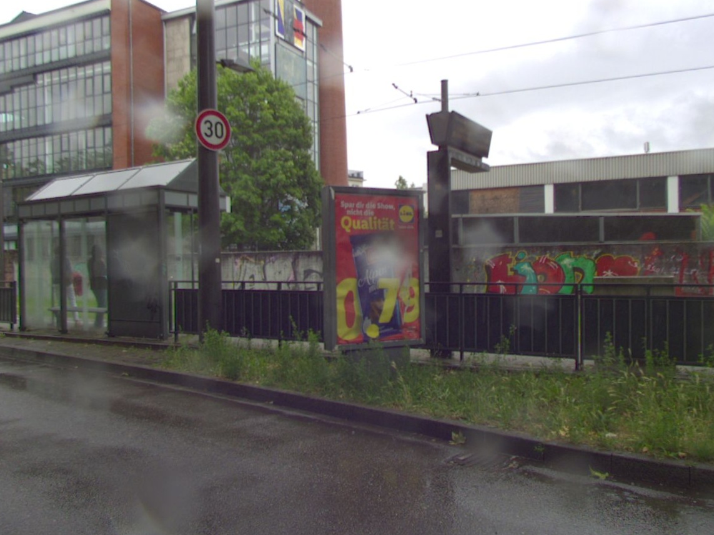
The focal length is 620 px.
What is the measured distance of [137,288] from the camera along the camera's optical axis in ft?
35.2

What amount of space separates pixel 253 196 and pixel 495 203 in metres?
12.7

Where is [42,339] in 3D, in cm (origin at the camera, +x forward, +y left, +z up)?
(1175, 597, -133)

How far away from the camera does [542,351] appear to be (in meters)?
7.39

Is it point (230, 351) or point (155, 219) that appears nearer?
point (230, 351)

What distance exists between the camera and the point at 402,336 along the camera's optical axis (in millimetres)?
7519

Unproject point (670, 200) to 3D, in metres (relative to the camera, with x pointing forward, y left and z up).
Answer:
(21.35, -10.64, 2.21)

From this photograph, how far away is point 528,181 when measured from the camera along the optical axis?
919 inches

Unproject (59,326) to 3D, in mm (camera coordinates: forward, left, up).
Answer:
(12743, 6130, -1175)

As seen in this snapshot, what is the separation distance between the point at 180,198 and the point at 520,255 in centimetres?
977

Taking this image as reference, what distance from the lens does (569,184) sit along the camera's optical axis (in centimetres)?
2278

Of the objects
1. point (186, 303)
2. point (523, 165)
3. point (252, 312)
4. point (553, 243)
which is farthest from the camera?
point (523, 165)

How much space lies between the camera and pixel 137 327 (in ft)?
35.1

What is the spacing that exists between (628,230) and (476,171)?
576 inches

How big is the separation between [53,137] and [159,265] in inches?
1377

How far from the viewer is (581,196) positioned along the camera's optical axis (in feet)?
87.1

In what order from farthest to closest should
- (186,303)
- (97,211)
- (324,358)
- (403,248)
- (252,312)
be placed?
(97,211) → (186,303) → (252,312) → (403,248) → (324,358)

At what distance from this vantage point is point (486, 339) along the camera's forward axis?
773 centimetres

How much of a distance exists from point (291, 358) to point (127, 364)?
3.09 meters

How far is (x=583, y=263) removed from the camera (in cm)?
1652

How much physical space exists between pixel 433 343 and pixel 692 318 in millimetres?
2931

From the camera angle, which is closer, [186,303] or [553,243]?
[186,303]
